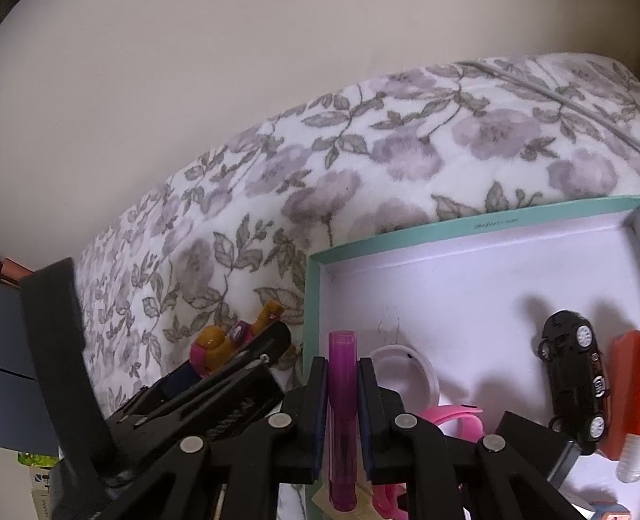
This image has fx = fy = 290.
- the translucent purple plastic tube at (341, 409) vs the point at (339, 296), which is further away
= point at (339, 296)
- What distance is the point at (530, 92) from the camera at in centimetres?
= 18.1
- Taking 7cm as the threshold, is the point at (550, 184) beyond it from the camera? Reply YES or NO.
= YES
